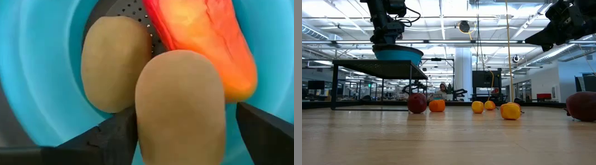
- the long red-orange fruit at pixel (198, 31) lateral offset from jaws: 0.5 cm to the right
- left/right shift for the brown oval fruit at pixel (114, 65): 4.6 cm to the left
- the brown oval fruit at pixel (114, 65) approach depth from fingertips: 1.5 cm
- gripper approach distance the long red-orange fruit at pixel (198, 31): 1.0 cm
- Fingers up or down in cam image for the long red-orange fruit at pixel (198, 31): Up
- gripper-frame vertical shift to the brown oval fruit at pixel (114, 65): 2.3 cm up
